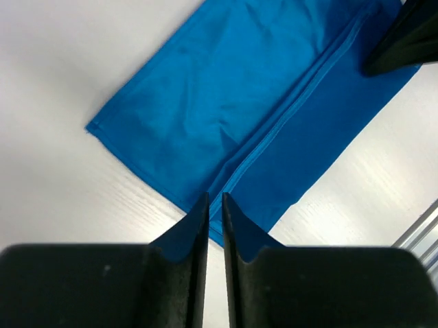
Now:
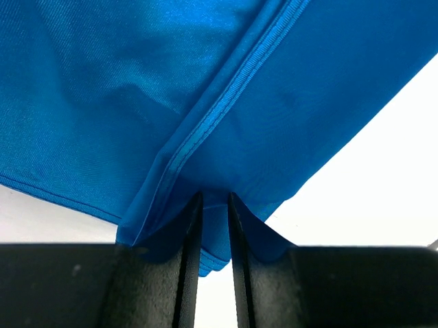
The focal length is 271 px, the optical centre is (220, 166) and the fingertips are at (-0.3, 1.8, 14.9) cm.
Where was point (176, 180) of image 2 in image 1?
[236, 184]
